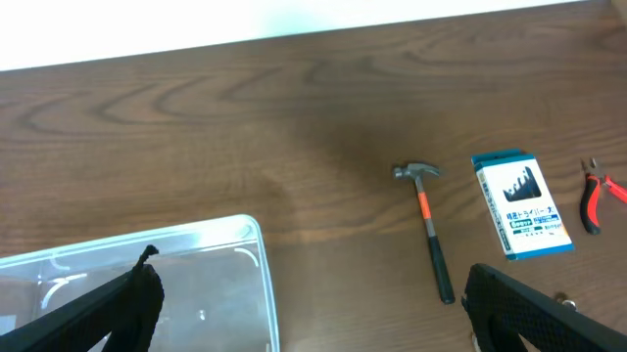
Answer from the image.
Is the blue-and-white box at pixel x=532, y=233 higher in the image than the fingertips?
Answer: Yes.
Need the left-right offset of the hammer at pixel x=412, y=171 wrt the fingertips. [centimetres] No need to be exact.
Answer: Just about 14 centimetres to the right.
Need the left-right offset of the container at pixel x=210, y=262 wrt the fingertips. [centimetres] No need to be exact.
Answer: Just about 13 centimetres to the left.
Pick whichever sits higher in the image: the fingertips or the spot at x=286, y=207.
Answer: In the image, the spot at x=286, y=207 appears higher than the fingertips.
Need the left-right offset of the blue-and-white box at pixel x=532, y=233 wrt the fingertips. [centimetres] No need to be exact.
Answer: Just about 28 centimetres to the right.
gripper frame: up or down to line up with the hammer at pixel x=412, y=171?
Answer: It's down.
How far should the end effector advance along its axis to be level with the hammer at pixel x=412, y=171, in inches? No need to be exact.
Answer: The hammer at pixel x=412, y=171 is 13 inches ahead.
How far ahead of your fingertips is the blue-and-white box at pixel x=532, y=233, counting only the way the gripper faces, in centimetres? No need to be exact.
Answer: That'd be 26 centimetres.
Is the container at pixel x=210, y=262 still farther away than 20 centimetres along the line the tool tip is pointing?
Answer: yes
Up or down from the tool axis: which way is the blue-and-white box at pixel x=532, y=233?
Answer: Move down.
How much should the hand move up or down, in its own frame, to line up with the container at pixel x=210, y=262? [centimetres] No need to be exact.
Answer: You'd move 20 centimetres down.
